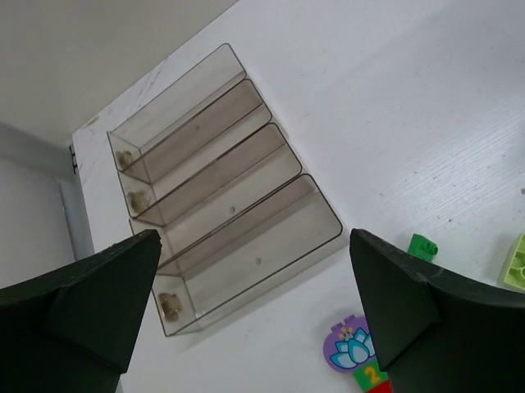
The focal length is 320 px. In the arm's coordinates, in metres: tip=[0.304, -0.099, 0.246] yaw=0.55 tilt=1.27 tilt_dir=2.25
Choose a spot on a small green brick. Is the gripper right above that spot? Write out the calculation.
Small green brick: at (422, 247)
Spot straight below the gripper: (344, 282)
Offset right in the picture ≈ 0.080 m
Offset up in the picture ≈ 0.026 m
Picture right, in the arm's axes = (cos(yaw), sin(yaw)) = (cos(0.55), sin(0.55)) = (0.853, 0.523)
Picture up, in the arm's axes = (-sin(yaw), cos(yaw)) = (-0.523, 0.853)
Move = offset right × picture right + offset up × picture up = 0.080 × (0.853, 0.523) + 0.026 × (-0.523, 0.853) = (0.055, 0.064) m
Goal = tip + move = (0.304, -0.099) + (0.055, 0.064) = (0.359, -0.035) m
Distance to move = √(0.055² + 0.064²) = 0.084 m
Lined up (within 0.02 m)? 0.084 ≥ 0.02, so no
